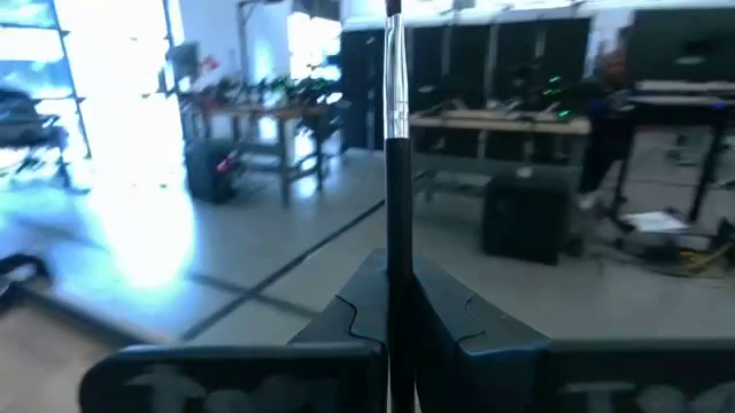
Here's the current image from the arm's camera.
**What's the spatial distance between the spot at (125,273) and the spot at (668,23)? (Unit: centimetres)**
382.5

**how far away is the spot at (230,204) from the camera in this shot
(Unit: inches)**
132.6

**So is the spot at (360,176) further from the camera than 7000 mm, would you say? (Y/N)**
N.

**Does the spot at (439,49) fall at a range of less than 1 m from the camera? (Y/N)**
N.

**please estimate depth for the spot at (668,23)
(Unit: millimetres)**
2447

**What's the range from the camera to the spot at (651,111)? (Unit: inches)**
99.2

